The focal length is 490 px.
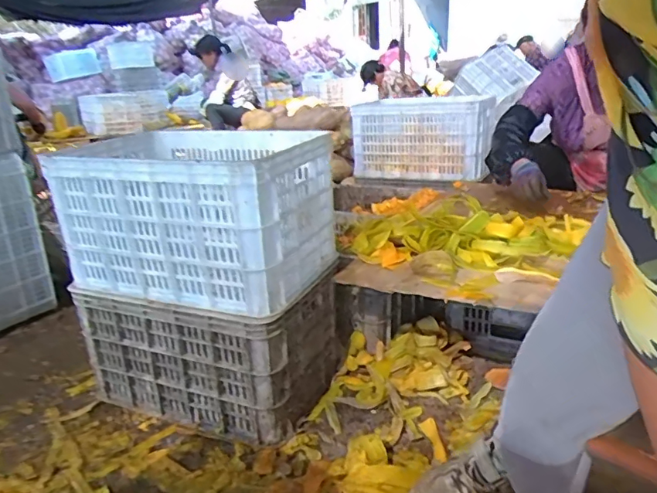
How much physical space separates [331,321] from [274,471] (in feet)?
1.08

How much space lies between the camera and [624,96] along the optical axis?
22.8 cm

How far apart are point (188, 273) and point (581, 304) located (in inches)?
23.98

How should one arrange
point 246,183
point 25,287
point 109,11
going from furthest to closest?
point 109,11, point 25,287, point 246,183

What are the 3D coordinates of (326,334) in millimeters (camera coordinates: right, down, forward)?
(-4, 193, 1061)

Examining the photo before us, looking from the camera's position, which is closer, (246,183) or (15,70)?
(246,183)

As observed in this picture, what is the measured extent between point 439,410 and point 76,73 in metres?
2.26

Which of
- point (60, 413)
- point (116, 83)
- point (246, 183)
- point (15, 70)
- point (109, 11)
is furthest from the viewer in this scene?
point (116, 83)

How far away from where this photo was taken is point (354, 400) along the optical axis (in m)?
1.04

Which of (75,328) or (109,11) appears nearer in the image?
(75,328)

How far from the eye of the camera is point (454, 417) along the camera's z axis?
987 mm

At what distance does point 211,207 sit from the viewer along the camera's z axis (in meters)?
0.76

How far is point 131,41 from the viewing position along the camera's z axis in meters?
2.58

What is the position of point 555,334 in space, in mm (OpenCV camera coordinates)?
(235, 92, 505)

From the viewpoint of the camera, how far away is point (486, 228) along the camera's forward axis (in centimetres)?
100.8

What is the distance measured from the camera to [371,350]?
115.8 cm

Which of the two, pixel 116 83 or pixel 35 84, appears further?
pixel 116 83

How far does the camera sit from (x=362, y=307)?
1.19 meters

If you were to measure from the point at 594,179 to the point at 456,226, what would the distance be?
66.8 cm

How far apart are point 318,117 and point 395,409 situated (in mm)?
1950

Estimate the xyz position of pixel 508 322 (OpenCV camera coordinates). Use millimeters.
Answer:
(421, 178, 1140)

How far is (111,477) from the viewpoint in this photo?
0.82 meters

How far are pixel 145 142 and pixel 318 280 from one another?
0.45m
